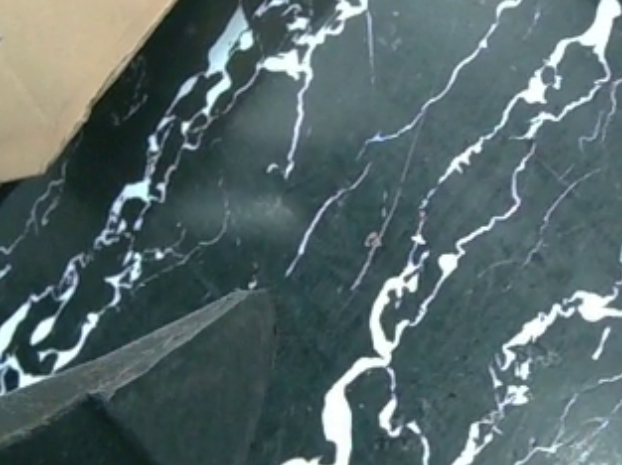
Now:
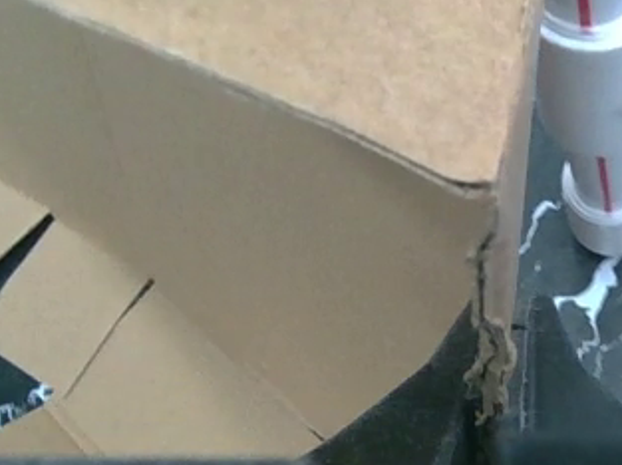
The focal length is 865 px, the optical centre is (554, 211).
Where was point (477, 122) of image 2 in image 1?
moved
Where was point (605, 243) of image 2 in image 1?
out of view
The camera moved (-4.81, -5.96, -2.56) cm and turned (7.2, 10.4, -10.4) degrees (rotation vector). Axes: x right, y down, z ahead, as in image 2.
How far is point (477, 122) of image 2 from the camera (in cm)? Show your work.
Same point in image 1: it moved, so can't triangulate
Depth by eye: about 11.2 cm
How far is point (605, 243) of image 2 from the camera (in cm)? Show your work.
Same point in image 1: out of view, so can't triangulate
Depth by eye: about 31.9 cm
